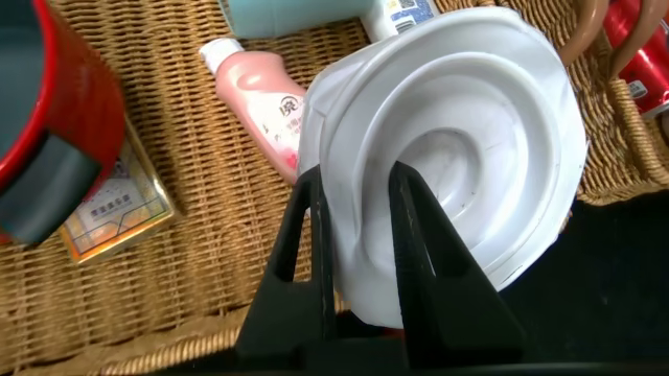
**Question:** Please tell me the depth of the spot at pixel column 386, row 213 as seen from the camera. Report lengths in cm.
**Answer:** 12.6 centimetres

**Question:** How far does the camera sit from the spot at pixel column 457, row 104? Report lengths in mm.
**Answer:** 123 millimetres

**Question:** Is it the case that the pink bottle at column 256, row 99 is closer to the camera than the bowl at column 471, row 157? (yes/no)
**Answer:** no

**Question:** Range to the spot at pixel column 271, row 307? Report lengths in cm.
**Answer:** 7.5 centimetres

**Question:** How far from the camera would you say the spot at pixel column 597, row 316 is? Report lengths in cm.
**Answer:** 26.4 centimetres

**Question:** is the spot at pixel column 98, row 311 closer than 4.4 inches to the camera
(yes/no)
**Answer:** no

